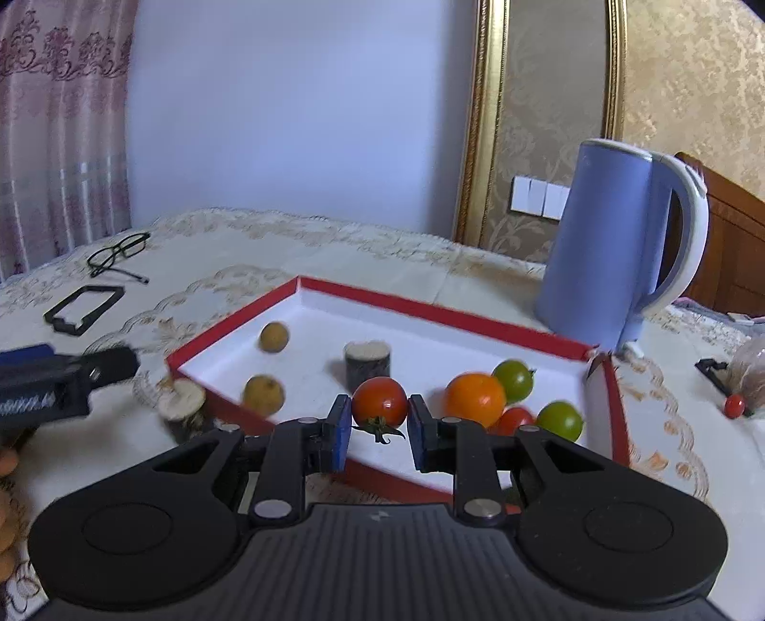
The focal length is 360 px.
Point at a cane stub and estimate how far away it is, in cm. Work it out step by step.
Position in the image: (367, 366)
Edges: (346, 368), (390, 365)
Span in the image = sqrt((390 - 346)^2 + (368 - 365)^2) = 44 px
Physical span: about 3.2 cm
Depth = focal length * physical span / span in the image = 360 * 3.2 / 44 = 26.2 cm
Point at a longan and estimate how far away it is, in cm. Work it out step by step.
Position in the image: (274, 337)
Edges: (266, 352), (281, 322)
Span in the image = sqrt((281 - 266)^2 + (352 - 322)^2) = 34 px
Physical span: about 2.9 cm
Depth = focal length * physical span / span in the image = 360 * 2.9 / 34 = 30.7 cm
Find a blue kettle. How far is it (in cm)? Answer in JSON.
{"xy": [607, 239], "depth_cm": 30.8}
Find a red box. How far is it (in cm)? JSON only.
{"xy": [429, 311], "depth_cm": 33.4}
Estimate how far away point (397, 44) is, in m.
0.758
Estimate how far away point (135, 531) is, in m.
0.042
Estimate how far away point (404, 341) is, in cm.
33.1
